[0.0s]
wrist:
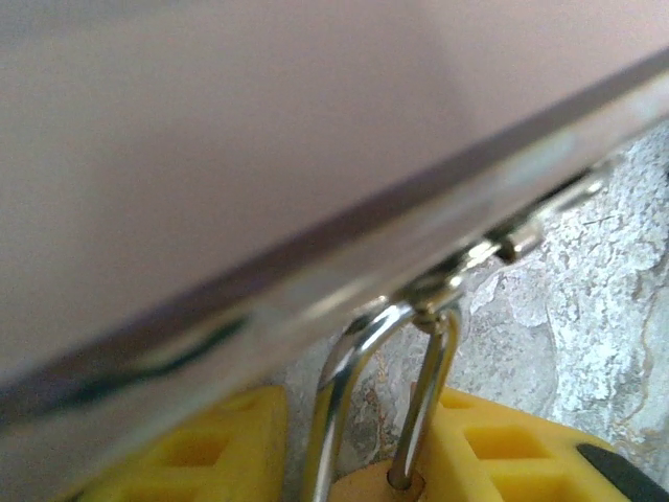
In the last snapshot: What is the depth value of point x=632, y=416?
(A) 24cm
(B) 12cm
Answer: B
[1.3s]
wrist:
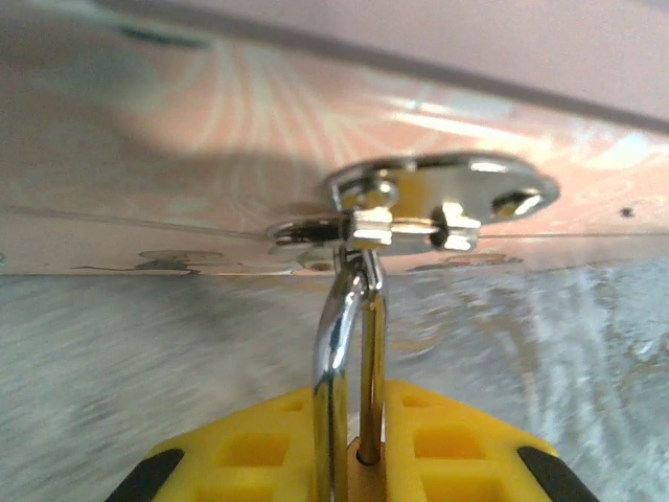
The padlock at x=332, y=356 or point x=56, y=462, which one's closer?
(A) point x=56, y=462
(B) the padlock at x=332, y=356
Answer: B
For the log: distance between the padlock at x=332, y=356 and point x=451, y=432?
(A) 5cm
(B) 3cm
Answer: B
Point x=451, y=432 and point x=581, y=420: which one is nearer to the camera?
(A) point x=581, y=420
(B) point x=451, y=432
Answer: B
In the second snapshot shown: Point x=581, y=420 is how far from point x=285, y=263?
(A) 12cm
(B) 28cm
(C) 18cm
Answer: A
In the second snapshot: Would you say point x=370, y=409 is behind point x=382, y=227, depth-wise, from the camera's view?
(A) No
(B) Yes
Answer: B
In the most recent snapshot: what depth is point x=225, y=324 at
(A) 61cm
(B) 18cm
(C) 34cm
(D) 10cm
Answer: D
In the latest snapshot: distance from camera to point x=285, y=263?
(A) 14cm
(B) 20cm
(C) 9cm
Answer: C
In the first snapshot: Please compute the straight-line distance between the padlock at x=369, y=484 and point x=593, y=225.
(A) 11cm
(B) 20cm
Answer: A
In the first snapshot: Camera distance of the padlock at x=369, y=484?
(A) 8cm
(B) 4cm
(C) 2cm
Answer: A
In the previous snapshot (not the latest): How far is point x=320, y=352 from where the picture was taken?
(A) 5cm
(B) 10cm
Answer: B
